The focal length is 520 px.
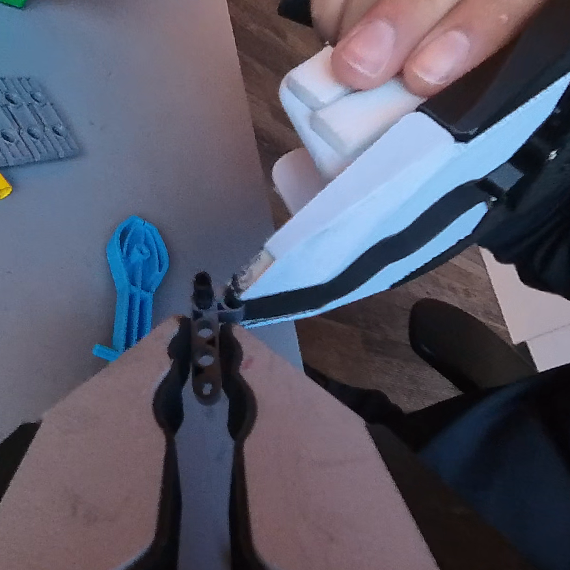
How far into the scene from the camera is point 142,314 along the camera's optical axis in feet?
0.656

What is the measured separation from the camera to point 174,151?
28.3cm

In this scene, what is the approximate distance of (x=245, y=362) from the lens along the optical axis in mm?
112

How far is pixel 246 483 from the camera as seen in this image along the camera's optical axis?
79mm

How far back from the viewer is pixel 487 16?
158 millimetres

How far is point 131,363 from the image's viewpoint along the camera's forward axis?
107 millimetres

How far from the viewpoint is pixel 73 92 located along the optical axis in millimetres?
250

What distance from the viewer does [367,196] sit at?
0.140 meters

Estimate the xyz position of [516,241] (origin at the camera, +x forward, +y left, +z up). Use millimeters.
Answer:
(401, -153, 22)

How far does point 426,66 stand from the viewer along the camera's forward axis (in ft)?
0.510
